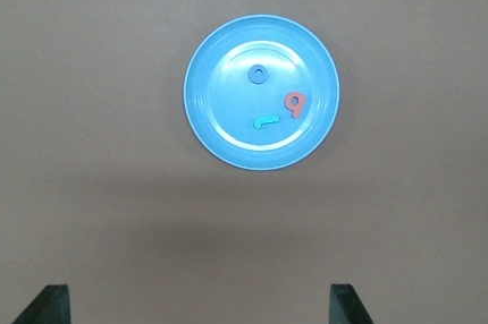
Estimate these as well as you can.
Q1. Whether the blue plate at <262, 79> is to the gripper's right. Return a boolean.
A1. True

Q2. What's the remaining forward stroke to the blue plate at <262, 79>? Round it. Use a full sentence.
A2. The forward offset of the blue plate at <262, 79> from the gripper's fingertips along the gripper's pointing direction is 17 in.

